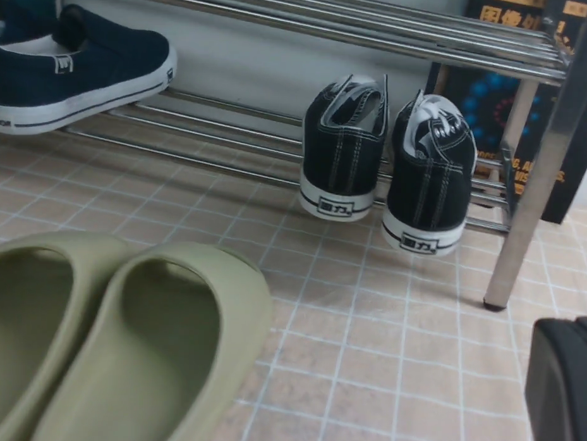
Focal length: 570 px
depth of the spot at x=344, y=147
A) 46.5 cm
B) 22.2 cm
C) 10.6 cm
Answer:
A) 46.5 cm
Under 23 cm from the camera, the spot at x=187, y=319?
A) Yes
B) No
Answer:
B) No
camera to the spot at x=296, y=178 distance pls
A) 117.9 cm
B) 71.1 cm
C) 42.9 cm
Answer:
B) 71.1 cm
Range to the spot at x=512, y=85?
A) 196.4 cm
B) 114.4 cm
C) 66.6 cm
Answer:
C) 66.6 cm
Can you tell how far the spot at x=4, y=59 is from the camera?
A) 232.7 cm
B) 29.6 cm
C) 117.0 cm
D) 58.8 cm
Answer:
D) 58.8 cm
Has the spot at x=558, y=226 got more than 100 cm of space between it and the camera?
A) Yes
B) No
Answer:
B) No
The spot at x=282, y=43 — depth?
A) 79.9 cm
B) 677.2 cm
C) 162.8 cm
D) 332.1 cm
Answer:
A) 79.9 cm
What is the true 3D distance from the spot at x=512, y=85 to the spot at x=187, y=319?
A) 84.1 cm
B) 47.0 cm
Answer:
B) 47.0 cm
